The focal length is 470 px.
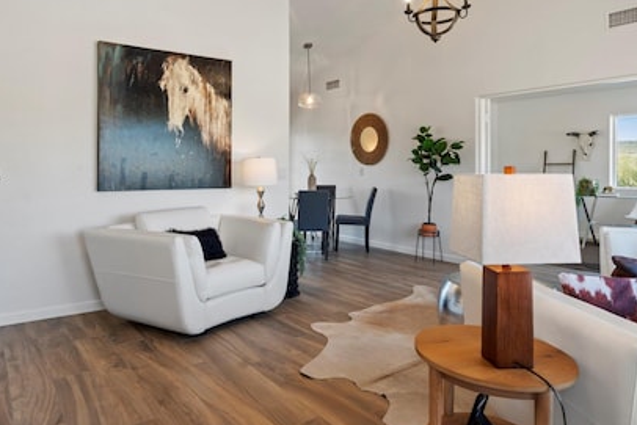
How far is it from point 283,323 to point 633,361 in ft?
8.32

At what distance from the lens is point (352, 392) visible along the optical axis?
2.62 m

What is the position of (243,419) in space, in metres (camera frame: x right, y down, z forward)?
(-0.36, 0.97, 2.31)

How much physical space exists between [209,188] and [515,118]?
18.8ft

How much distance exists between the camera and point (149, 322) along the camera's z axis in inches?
131

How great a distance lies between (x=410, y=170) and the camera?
665 cm

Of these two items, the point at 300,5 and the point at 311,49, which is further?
the point at 311,49

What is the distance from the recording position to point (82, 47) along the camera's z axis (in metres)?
3.54

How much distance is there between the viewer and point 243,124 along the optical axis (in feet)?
15.2

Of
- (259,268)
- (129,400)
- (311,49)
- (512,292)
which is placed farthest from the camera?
(311,49)

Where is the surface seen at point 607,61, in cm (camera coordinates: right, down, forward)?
(279, -148, 477)

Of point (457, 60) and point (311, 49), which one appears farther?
point (311, 49)

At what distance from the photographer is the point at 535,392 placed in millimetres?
1483

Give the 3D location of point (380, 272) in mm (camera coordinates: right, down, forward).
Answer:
(682, 662, 5566)

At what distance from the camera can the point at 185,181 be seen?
422 centimetres

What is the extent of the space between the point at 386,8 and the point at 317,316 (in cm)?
443

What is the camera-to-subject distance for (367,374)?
112 inches

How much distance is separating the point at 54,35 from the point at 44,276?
1.89 metres

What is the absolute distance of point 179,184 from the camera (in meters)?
4.18

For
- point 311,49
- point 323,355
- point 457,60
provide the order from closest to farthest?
point 323,355
point 457,60
point 311,49

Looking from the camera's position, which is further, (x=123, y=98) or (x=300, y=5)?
(x=300, y=5)

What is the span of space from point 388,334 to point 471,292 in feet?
4.40

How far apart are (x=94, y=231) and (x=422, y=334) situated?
99.0 inches
